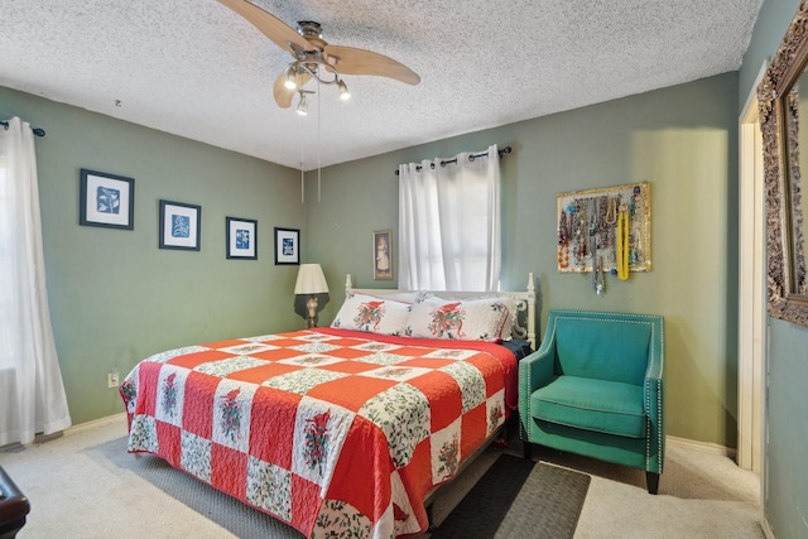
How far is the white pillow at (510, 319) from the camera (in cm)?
297.1
